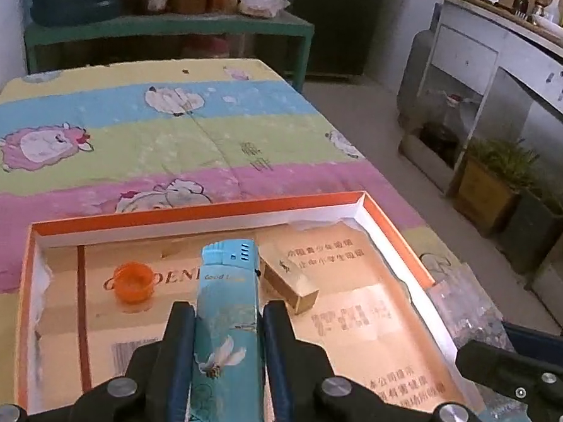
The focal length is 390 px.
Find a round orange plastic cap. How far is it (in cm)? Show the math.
Position in the image: (132, 279)
Endpoints: (113, 283), (154, 283)
Apparent span = 154 − 113 = 41 px
Actual span ≈ 3.0 cm
Depth = focal length × actual span / apparent span = 390 × 3.0 / 41 = 28.5 cm
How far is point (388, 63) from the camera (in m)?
2.119
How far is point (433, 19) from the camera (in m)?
1.465
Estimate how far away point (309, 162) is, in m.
0.446
